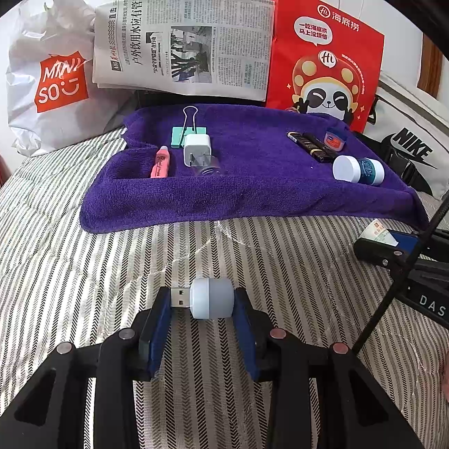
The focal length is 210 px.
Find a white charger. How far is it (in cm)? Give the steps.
Position in the image: (195, 144)
Opposite edges: (183, 150), (211, 150)
Size in pixels = 211 - 183 = 28 px
Real size ≈ 2.7 cm
Depth = focal length × real size / size in pixels = 210 × 2.7 / 28 = 20.2 cm
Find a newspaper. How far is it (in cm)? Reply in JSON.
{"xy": [205, 59], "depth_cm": 22.8}
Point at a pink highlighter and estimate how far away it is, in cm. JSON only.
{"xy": [161, 166], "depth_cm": 18.7}
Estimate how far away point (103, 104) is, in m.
0.242
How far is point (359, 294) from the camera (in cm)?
12.4
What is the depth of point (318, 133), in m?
0.283
